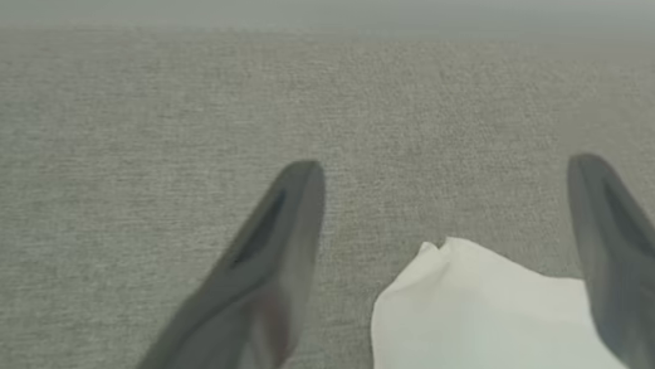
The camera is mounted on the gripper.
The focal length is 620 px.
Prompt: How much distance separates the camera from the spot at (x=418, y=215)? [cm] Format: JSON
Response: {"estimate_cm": 26.5}

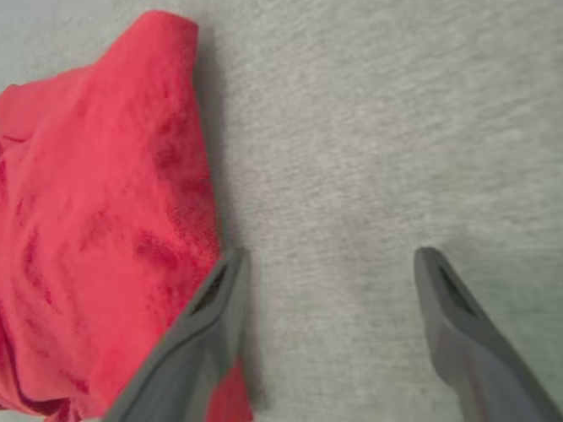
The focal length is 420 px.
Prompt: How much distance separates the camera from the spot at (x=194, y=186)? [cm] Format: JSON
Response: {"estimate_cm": 15.4}

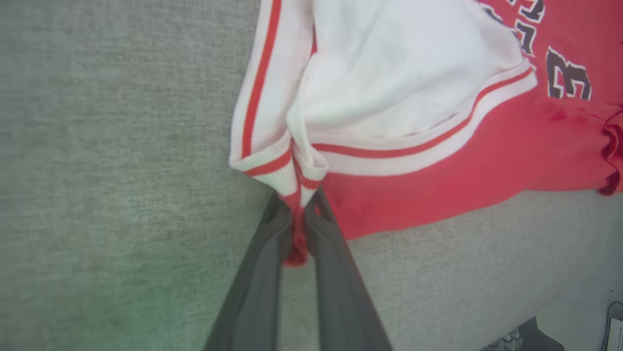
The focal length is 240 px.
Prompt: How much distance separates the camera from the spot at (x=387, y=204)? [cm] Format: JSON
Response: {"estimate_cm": 11.7}

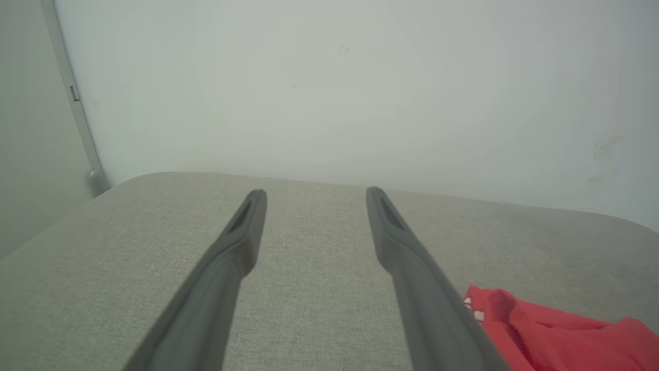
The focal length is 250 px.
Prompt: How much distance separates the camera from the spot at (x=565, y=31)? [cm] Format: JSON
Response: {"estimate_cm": 54.3}

